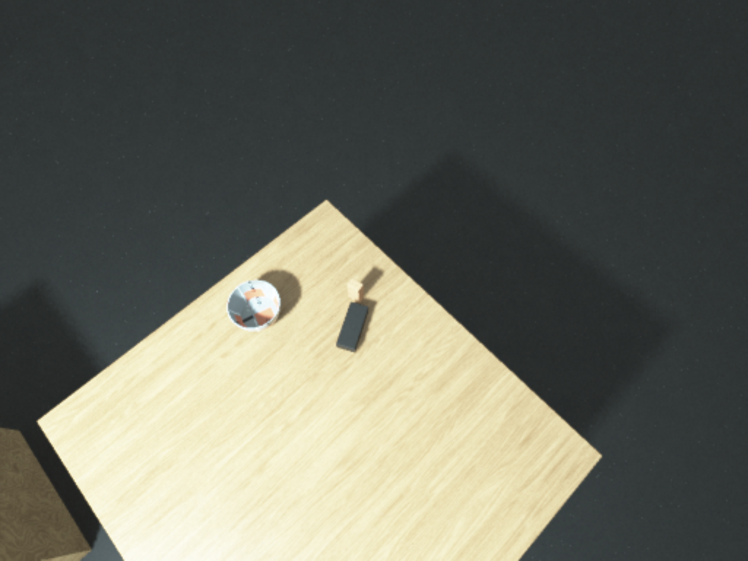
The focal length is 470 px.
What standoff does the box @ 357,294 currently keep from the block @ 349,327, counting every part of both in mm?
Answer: 10
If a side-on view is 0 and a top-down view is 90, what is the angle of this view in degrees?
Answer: 66
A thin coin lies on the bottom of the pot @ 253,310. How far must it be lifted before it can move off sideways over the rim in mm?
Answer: 51
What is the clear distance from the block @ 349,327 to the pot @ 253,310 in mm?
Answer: 129
